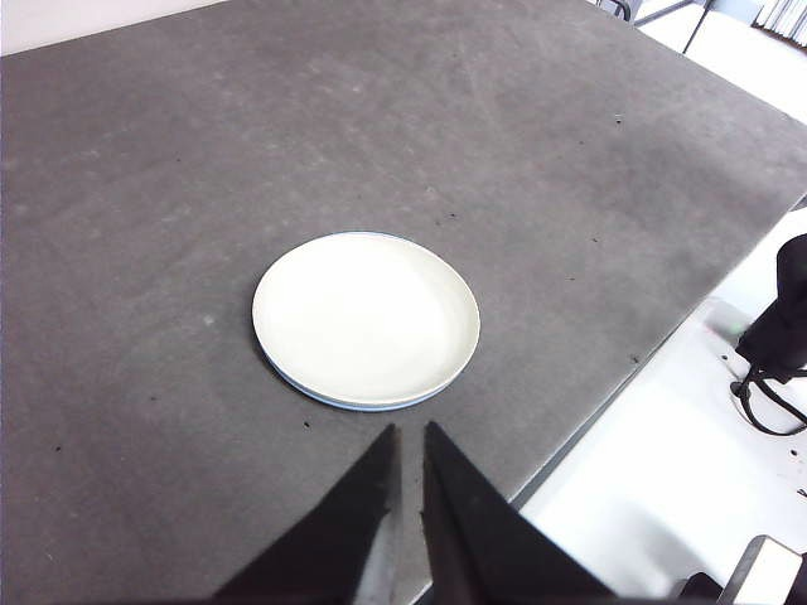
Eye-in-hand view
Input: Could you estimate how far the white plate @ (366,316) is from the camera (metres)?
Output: It's roughly 0.54 metres from the lens.
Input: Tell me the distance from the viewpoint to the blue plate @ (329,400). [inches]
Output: The depth is 19 inches.
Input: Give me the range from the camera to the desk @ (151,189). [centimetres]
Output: 60 centimetres from the camera.
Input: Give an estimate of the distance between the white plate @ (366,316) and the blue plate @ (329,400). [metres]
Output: Approximately 0.09 metres.
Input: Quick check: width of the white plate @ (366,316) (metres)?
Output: Probably around 0.21 metres.
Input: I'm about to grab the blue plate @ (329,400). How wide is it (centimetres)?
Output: It measures about 21 centimetres.
